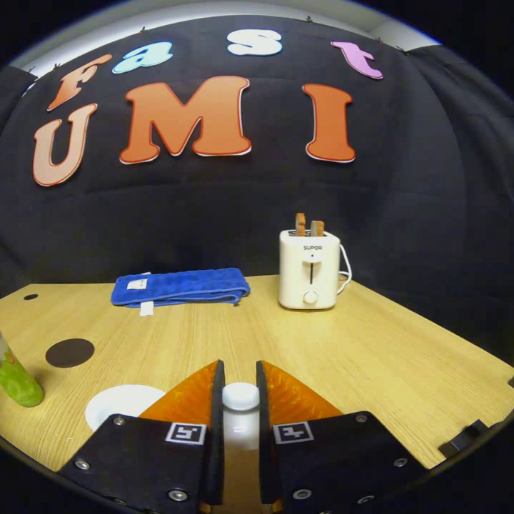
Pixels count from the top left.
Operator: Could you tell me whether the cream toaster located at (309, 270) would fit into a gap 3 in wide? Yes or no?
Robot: No
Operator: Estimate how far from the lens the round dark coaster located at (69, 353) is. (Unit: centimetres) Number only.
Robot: 28.5
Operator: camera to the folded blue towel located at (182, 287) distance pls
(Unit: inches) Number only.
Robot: 23.7
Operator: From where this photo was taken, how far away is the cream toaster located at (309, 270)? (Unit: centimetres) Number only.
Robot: 44.1
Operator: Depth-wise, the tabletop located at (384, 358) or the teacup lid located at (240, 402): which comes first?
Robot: teacup lid
